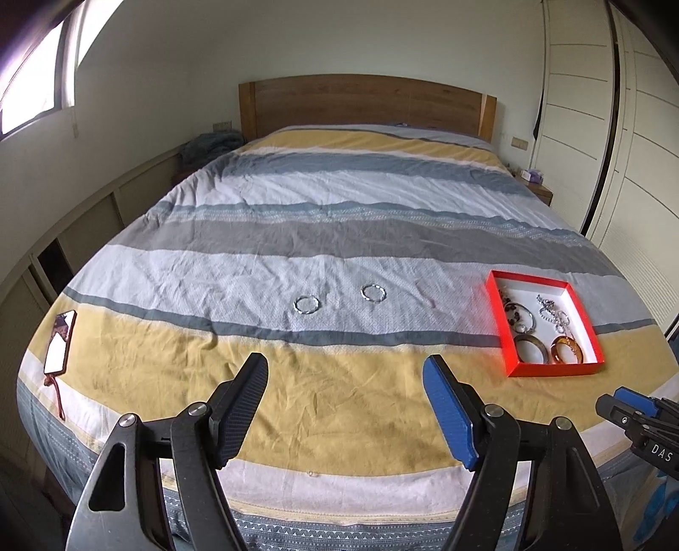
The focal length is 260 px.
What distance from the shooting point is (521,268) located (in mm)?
479

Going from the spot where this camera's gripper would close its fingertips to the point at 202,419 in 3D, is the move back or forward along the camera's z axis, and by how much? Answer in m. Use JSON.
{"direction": "back", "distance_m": 0.064}

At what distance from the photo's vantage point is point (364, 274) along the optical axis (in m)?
0.456

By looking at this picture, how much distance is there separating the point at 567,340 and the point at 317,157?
1181mm

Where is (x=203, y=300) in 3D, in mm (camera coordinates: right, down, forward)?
(-240, 20, 397)

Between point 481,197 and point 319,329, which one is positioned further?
point 481,197

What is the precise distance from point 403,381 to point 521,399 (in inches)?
6.56

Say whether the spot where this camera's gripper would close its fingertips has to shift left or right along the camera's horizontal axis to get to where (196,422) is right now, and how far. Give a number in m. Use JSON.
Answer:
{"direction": "left", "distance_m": 0.046}

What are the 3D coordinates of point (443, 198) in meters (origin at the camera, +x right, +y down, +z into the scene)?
(0.311, -0.287, 0.758)

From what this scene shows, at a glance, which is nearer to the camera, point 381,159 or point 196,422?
point 196,422

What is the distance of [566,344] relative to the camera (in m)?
0.334

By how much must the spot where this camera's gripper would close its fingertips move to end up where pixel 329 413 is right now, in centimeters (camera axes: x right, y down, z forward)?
(-1.7, 10.5, 14.0)

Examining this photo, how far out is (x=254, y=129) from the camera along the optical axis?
1552mm

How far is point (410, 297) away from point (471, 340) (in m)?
0.121

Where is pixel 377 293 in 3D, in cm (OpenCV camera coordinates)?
(5.3, 0.6, 42.4)

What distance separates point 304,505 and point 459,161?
1.522m

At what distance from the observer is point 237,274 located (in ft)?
1.500

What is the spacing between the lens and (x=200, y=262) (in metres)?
0.478

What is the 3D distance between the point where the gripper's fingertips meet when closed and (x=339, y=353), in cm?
21.5

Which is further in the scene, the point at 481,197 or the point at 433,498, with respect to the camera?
the point at 481,197

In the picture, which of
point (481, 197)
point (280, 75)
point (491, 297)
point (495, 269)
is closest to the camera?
point (491, 297)

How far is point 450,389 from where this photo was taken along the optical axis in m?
0.087

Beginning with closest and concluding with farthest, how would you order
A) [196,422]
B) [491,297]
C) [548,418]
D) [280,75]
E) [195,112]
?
[196,422] → [548,418] → [491,297] → [280,75] → [195,112]

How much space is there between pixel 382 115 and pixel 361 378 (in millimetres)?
1766

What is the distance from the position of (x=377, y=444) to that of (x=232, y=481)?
0.162 meters

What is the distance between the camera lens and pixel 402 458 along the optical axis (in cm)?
22.9

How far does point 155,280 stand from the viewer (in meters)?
0.421
